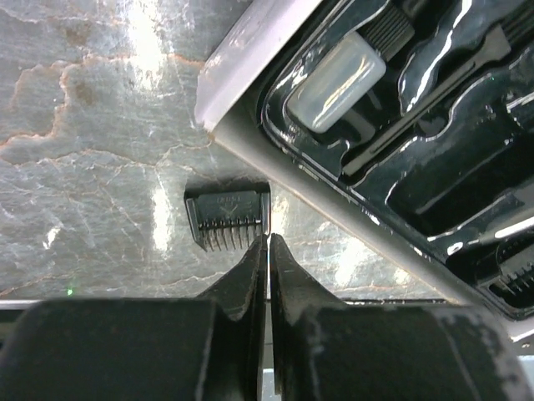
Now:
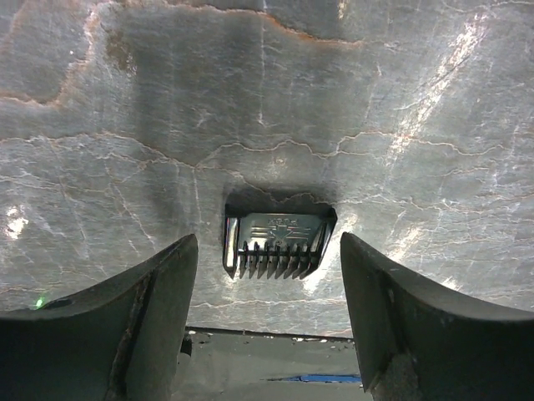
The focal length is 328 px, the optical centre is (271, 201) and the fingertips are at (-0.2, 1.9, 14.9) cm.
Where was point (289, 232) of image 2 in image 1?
[235, 207]
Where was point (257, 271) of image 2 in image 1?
[224, 243]
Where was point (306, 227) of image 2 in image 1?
[247, 201]
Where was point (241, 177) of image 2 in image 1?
[191, 169]
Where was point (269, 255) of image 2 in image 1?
[224, 227]
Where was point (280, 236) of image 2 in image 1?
[230, 210]
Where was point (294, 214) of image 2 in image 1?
[236, 192]
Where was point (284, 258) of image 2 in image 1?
[235, 229]
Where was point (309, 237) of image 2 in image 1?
[252, 209]
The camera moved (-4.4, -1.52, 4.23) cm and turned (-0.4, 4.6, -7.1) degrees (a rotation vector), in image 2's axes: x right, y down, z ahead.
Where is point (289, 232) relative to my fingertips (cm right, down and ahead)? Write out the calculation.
In image 1: (235, 207)
Lens distortion: small
Corrected for the turn = (235, 207) rotated by (0.4, -4.6, 7.1) degrees = (208, 199)
Shift in x = 208 - 289 = -81 px
Pixels from centre = 208 - 271 = -63 px
Depth = (focal length * move right - pixels from centre * move ahead) / shift = (328 * (-4.4) - (-63) * 4.23) / (-81) = (-1443.2 - (-266.49)) / (-81) = -1176.71 / (-81) = 14.5 cm
Right of the camera = (x - centre x) * depth / focal length = (289 - 271) * 14.5 / 328 = 0.8 cm
Down from the camera = (y - centre y) * depth / focal length = (232 - 201) * 14.5 / 328 = 1.4 cm
From the fingertips = (right, down, depth) - fingertips = (0.8, 1.4, 14.5) - (-0.2, 1.9, 14.9) = (1.0, -0.5, -0.4) cm
Between the fingers? yes
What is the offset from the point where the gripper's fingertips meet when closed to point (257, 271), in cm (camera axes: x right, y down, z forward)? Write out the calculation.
In image 1: (224, 243)
Lens distortion: small
Corrected for the turn = (224, 243) rotated by (0.4, -4.6, 7.1) degrees = (192, 233)
Shift in x = 192 - 257 = -65 px
Pixels from centre = 192 - 271 = -79 px
Depth = (focal length * move right - pixels from centre * move ahead) / shift = (328 * (-4.4) - (-79) * 4.23) / (-65) = (-1443.2 - (-334.17)) / (-65) = -1109.03 / (-65) = 17.1 cm
Right of the camera = (x - centre x) * depth / focal length = (257 - 271) * 17.1 / 328 = -0.7 cm
Down from the camera = (y - centre y) * depth / focal length = (271 - 201) * 17.1 / 328 = 3.6 cm
From the fingertips = (right, down, depth) - fingertips = (-0.7, 3.6, 17.1) - (-0.2, 1.9, 14.9) = (-0.5, 1.7, 2.2) cm
Between the fingers? no
